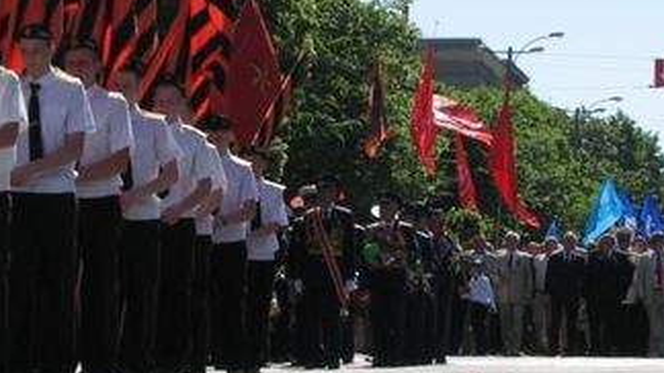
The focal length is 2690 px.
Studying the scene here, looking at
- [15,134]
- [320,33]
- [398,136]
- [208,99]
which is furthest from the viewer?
[398,136]

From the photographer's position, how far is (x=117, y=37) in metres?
20.2

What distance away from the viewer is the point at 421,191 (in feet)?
253

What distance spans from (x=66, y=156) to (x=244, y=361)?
18.3 feet

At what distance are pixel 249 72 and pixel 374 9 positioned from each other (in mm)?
50948

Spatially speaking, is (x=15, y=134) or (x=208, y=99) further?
(x=208, y=99)

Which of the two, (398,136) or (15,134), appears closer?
(15,134)

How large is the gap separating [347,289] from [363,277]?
2.17m

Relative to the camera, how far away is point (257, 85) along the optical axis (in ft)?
82.6

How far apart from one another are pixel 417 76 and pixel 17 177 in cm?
6541

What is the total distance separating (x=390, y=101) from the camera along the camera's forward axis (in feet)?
248

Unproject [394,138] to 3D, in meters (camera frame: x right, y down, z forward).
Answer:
(1.70, -1.31, 73.14)

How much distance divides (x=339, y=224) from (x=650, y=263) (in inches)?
565

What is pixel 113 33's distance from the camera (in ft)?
66.3

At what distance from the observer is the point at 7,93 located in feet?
45.6

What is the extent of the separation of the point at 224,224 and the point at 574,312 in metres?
19.5

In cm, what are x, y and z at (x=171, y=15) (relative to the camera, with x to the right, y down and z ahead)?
(-256, -272, 4260)

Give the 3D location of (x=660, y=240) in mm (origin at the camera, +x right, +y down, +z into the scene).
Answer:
(4743, 781, 38975)

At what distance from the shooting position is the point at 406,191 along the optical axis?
76.2 meters

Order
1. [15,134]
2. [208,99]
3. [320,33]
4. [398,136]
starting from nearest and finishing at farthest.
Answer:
1. [15,134]
2. [208,99]
3. [320,33]
4. [398,136]

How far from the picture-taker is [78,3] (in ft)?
71.2

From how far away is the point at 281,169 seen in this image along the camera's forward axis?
5123 centimetres
